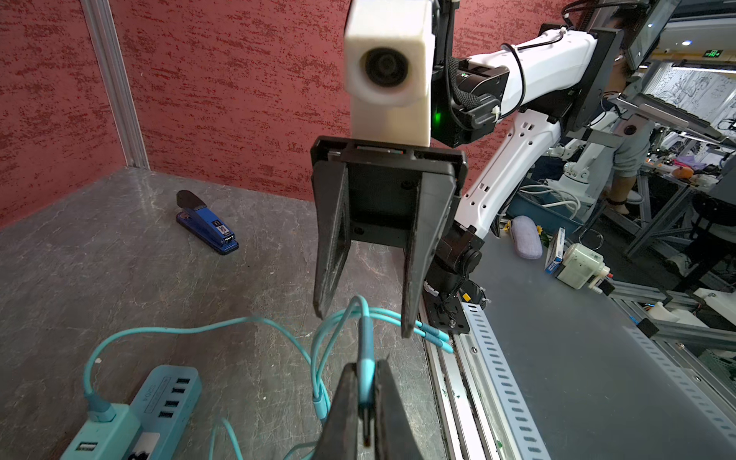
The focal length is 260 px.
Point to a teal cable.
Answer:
[365, 345]

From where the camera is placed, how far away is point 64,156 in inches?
20.54

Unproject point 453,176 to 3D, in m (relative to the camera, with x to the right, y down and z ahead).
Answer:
(0.055, -0.030, 0.160)

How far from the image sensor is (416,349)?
16.39 inches

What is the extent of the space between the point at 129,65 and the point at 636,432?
1160mm

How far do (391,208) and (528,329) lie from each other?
0.48 m

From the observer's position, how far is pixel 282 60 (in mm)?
593

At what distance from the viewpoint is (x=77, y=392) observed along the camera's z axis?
28.2cm

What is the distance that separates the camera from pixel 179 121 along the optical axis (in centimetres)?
66.2

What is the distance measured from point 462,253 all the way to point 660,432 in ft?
1.26

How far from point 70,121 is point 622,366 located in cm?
116.3

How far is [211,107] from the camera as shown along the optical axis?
2.117 feet

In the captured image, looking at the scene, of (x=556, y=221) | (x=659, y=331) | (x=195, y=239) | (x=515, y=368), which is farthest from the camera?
(x=556, y=221)

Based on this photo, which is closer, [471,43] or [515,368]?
[515,368]

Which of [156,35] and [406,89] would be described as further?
[156,35]

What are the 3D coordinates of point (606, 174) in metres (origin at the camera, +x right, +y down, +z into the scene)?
(1.010, -0.211, 1.082)

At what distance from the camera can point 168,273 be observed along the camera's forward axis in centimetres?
42.8

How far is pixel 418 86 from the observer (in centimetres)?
11.3
